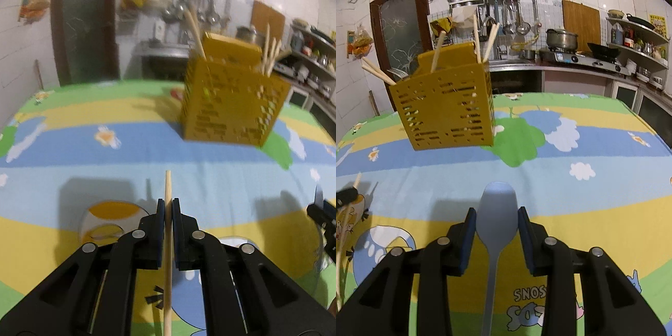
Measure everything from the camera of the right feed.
When the gas stove @ (578, 57) and the bright cartoon-printed cloth @ (599, 154) are compared by camera distance, the farther is the gas stove.
The camera sees the surface at (417, 43) at a depth of 97.1 cm.
Relative to the camera, the surface at (415, 109) sits at a depth of 20.5 cm.
Relative to the camera, the surface at (537, 114) sits at a depth of 32.4 cm.
Ranking the surface at (431, 93) and the surface at (407, 233) by depth, the farther comes out as the surface at (431, 93).
The surface at (365, 225) lies at roughly 14.9 cm from the camera.
